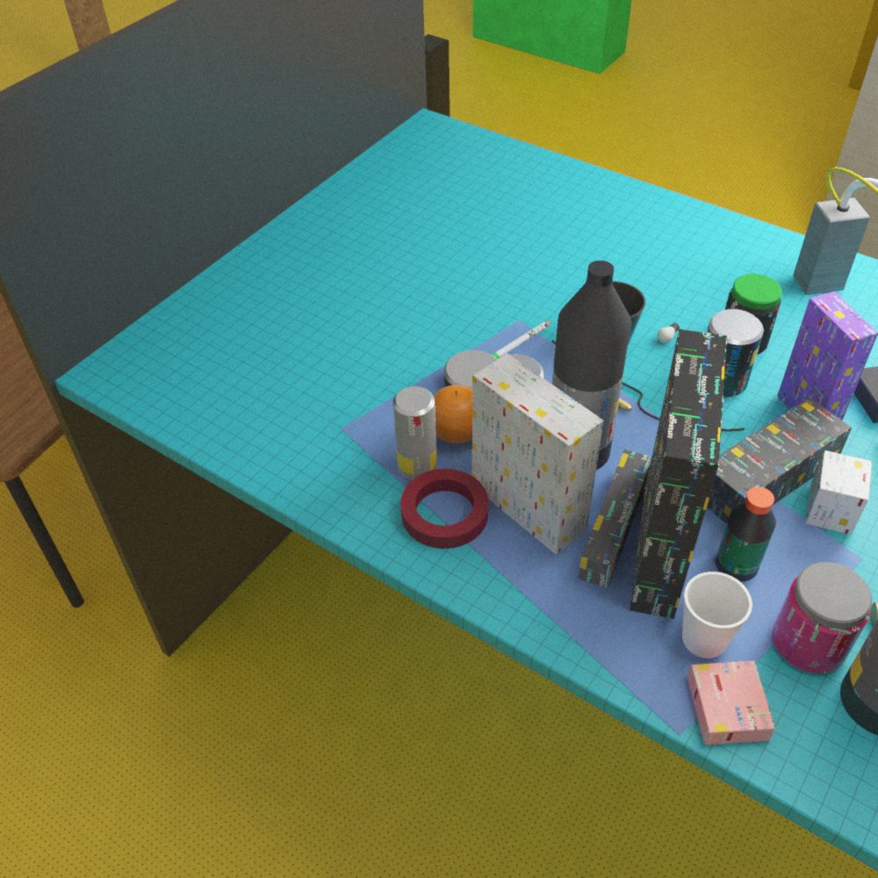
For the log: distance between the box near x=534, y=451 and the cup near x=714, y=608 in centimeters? About 27.8cm
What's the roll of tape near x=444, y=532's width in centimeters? About 11.0cm
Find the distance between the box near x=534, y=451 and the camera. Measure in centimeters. About 113.4cm
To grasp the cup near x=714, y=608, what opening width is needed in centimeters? About 7.4cm
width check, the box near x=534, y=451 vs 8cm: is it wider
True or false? True
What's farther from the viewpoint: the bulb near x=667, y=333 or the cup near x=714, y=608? The bulb
